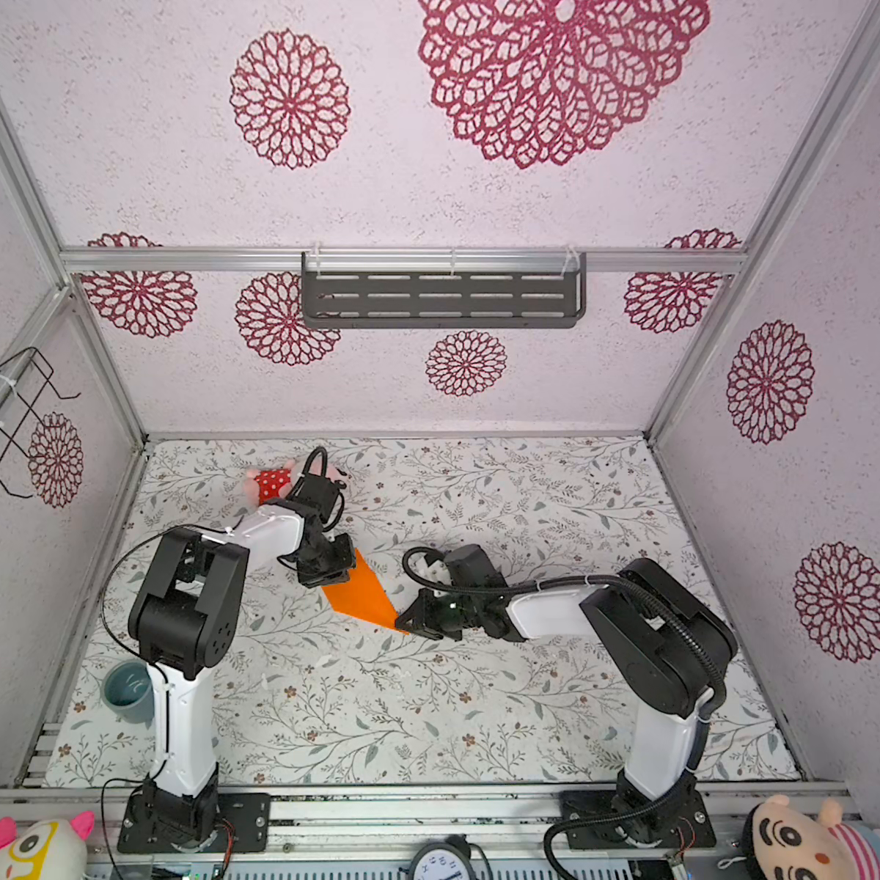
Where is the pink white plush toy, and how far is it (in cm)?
(45, 848), 67.4 cm
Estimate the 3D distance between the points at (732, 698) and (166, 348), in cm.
118.9
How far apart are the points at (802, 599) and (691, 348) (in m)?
0.51
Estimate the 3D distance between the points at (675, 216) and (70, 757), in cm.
128.7
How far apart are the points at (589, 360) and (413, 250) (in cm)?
45.4
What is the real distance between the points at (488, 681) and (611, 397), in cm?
70.5
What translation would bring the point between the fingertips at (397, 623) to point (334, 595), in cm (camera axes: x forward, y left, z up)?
3.6, 11.2, 4.2
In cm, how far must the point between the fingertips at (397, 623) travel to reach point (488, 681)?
17.6
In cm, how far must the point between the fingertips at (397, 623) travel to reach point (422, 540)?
18.7
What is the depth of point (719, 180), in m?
0.87
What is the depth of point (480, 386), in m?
1.20
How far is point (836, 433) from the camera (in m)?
0.80
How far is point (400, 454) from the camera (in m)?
1.21
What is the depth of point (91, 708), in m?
0.86
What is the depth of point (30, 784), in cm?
81.4
